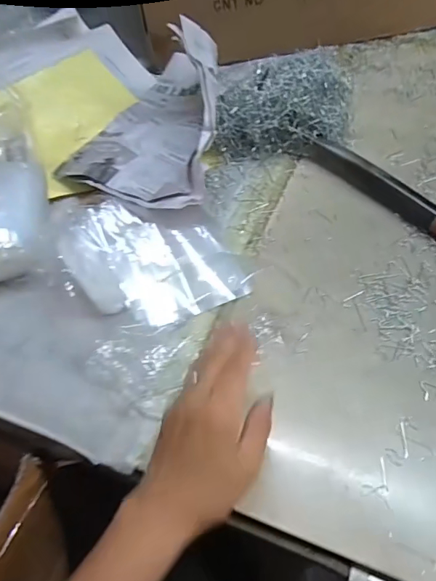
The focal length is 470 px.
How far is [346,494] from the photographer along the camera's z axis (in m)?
0.366

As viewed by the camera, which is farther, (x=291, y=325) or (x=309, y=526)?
(x=291, y=325)

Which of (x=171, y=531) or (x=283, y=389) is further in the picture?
(x=283, y=389)

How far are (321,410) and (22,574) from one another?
11.50 inches

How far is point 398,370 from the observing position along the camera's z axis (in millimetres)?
426

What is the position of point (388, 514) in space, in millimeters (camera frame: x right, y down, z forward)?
(128, 169, 356)

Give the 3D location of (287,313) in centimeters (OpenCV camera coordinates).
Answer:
(6.9, 2.3, 46.9)

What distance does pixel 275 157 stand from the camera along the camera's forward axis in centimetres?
63.0

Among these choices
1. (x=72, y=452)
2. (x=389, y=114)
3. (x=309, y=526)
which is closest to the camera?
(x=309, y=526)

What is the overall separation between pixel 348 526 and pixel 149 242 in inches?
12.93

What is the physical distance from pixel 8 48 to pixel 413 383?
27.78 inches

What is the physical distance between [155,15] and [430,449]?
69.3 cm

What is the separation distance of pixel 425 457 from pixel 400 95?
0.548 m

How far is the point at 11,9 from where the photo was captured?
0.714 meters

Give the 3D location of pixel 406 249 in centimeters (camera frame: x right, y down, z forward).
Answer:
(20.5, -4.5, 51.4)

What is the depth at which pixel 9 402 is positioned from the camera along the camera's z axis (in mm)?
425

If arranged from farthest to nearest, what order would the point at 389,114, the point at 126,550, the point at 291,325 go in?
1. the point at 389,114
2. the point at 291,325
3. the point at 126,550

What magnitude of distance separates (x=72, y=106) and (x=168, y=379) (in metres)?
0.428

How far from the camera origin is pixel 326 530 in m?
0.352

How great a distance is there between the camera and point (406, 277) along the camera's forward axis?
19.31 inches

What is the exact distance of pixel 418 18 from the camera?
2.609 ft

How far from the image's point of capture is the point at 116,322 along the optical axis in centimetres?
46.6

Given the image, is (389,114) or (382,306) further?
(389,114)
